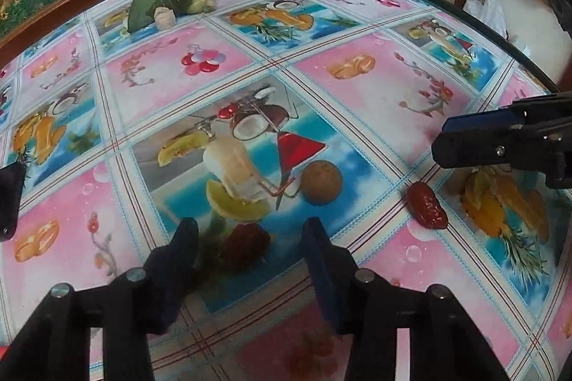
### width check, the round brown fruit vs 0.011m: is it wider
yes

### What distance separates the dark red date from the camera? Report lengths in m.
0.116

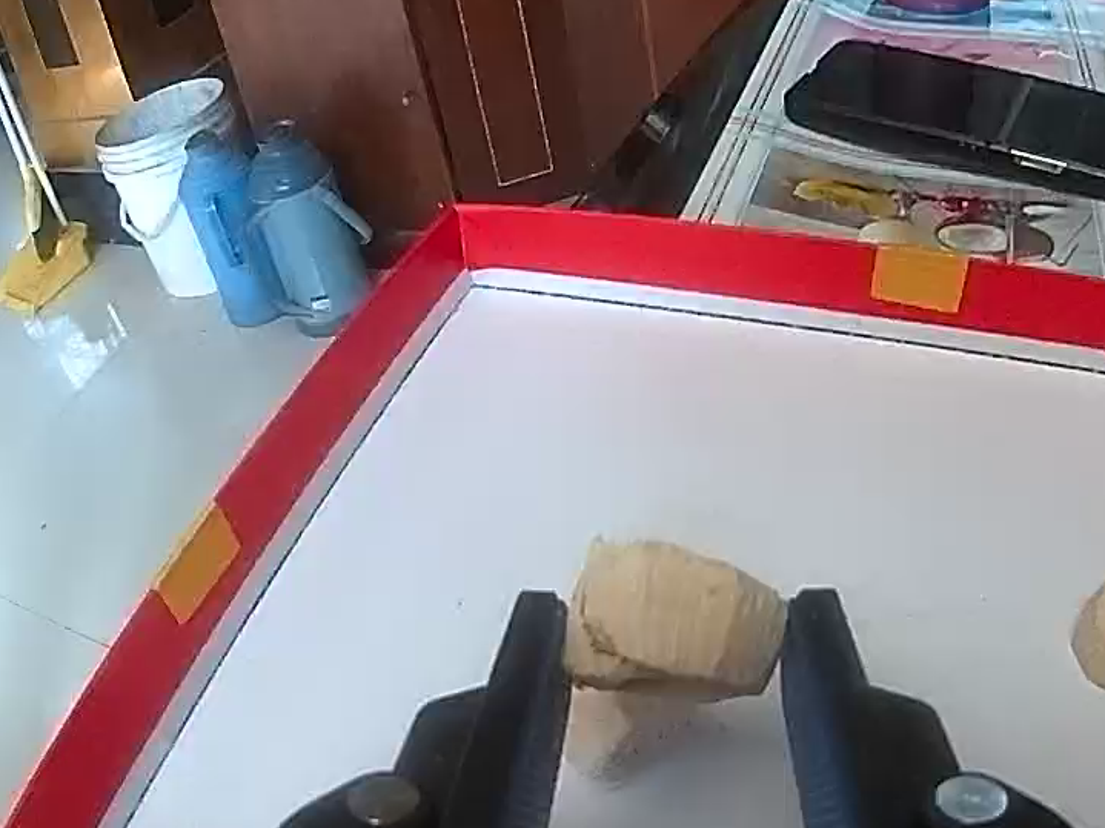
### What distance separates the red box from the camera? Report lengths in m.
0.243

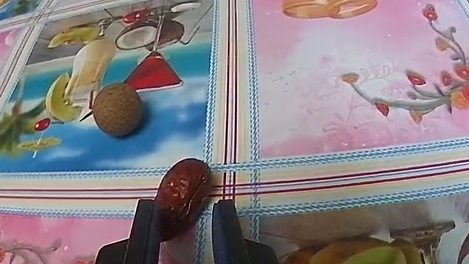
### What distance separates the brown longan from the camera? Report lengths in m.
0.163

